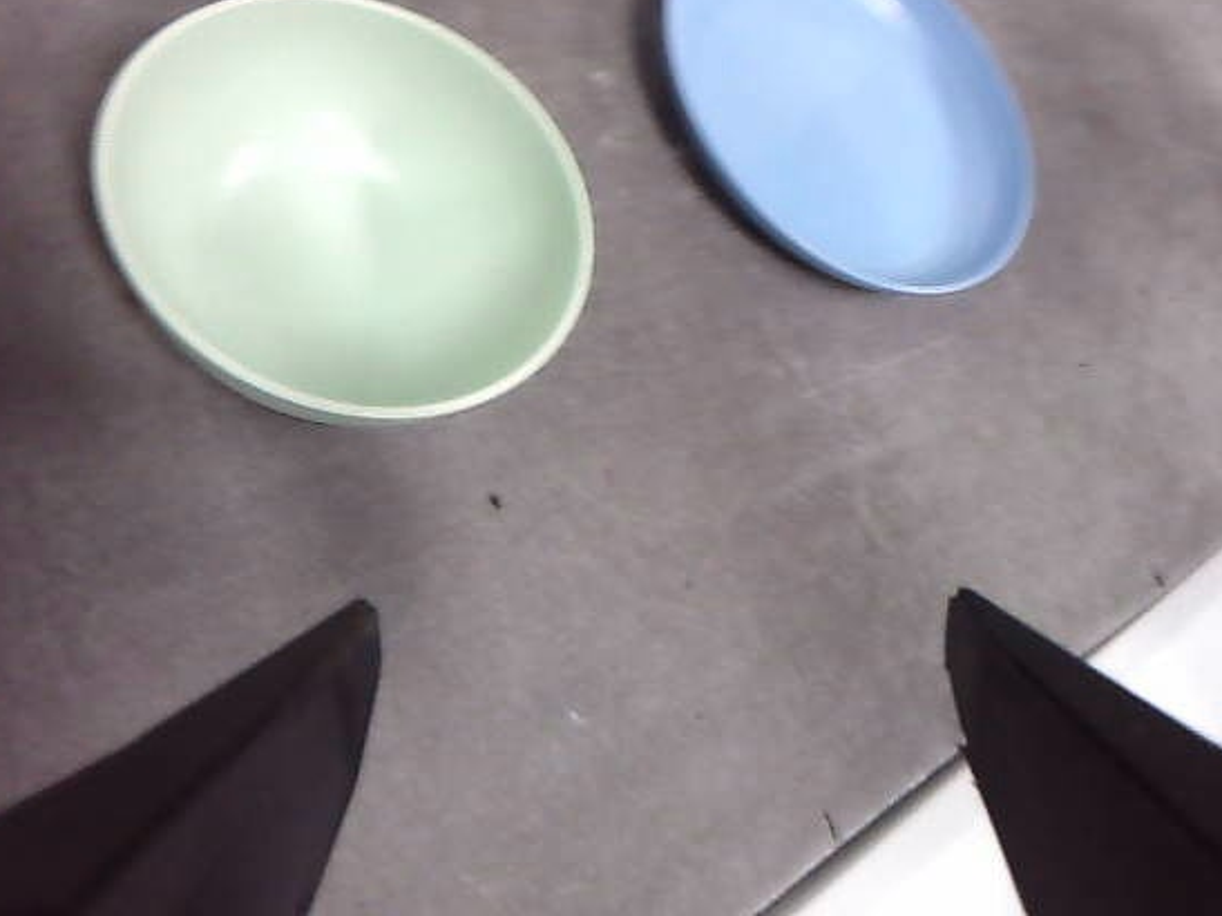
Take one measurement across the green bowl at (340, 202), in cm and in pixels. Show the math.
True size ~ 13.8 cm
Opposite edges: (97, 206), (588, 206)
Size in pixels = 588 - 97 = 491 px
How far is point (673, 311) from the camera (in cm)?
39.3
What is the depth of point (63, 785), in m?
0.082
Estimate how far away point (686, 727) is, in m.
0.336
